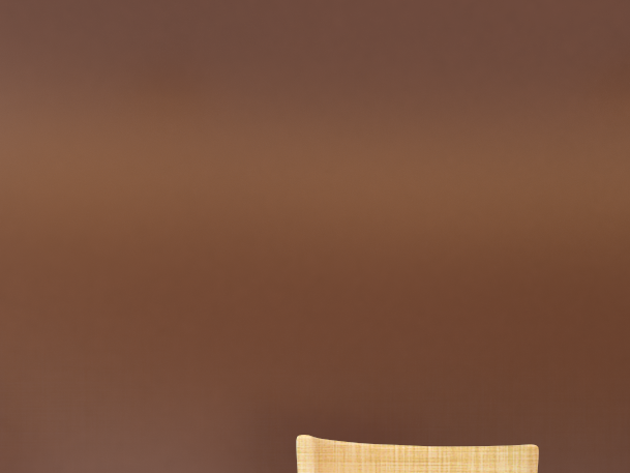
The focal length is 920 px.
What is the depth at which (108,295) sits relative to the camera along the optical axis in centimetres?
341

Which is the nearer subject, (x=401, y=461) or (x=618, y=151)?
(x=401, y=461)

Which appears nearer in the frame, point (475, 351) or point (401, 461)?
point (401, 461)

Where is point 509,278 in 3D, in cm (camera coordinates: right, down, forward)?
(75, 17, 361)

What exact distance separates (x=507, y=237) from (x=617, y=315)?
1.66ft

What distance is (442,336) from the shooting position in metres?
3.57

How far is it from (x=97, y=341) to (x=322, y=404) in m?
0.89

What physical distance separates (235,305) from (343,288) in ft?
1.40

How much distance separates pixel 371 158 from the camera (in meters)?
3.65

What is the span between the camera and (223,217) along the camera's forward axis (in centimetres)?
353

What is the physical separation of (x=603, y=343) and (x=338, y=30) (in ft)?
5.21

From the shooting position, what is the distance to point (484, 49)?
12.3ft

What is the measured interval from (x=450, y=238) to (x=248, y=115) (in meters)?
0.92

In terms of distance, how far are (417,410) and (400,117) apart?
1.14 metres

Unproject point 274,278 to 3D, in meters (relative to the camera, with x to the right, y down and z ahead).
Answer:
(-0.16, 0.16, 3.54)

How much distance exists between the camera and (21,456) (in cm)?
326

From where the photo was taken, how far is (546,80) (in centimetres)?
372

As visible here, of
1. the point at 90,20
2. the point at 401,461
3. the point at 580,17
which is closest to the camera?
the point at 401,461

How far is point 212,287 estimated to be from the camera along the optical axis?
3.49 meters

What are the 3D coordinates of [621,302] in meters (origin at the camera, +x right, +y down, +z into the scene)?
(1.17, 0.26, 3.59)

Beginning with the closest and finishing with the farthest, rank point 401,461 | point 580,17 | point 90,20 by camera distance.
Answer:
point 401,461 < point 90,20 < point 580,17

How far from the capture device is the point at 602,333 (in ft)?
11.7
